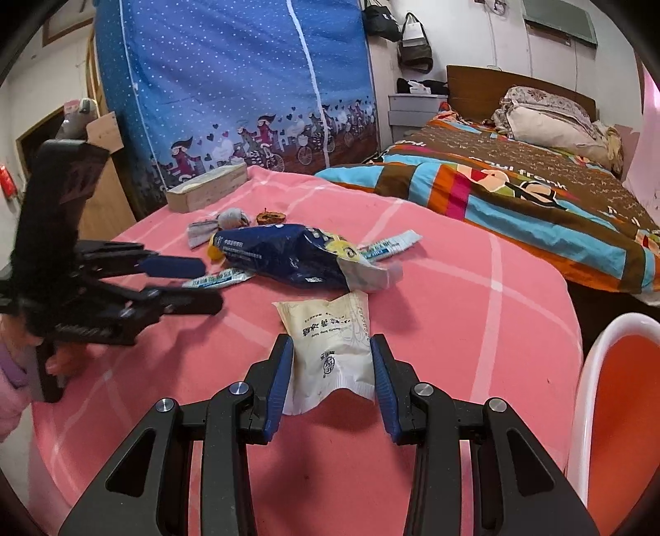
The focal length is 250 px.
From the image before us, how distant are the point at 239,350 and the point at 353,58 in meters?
1.70

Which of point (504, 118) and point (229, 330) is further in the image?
point (504, 118)

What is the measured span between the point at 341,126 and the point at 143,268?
132.0 cm

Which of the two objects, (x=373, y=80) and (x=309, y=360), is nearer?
(x=309, y=360)

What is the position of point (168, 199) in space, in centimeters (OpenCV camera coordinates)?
(-26.8, -12.7, 35.4)

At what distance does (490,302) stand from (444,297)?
0.03 meters

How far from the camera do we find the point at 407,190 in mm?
470

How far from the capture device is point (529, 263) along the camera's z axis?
0.574 ft

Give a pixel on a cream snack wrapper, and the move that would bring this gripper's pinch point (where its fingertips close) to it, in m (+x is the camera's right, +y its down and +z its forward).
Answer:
(330, 350), offset (0.000, -0.004, -0.024)

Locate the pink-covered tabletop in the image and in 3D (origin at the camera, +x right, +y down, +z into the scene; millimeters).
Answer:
(453, 288), at (82, 9, 151)

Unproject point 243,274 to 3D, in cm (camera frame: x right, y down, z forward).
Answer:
(-6.2, -0.1, 18.1)

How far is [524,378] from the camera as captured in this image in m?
0.10

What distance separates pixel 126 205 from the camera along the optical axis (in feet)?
2.20

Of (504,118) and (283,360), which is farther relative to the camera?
(504,118)

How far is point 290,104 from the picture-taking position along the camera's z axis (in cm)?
89.1

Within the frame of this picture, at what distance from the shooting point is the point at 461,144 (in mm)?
937

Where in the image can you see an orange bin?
(618, 412)

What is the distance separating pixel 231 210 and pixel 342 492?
245mm

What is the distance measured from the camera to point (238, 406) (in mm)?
69

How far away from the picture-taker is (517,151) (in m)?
0.88
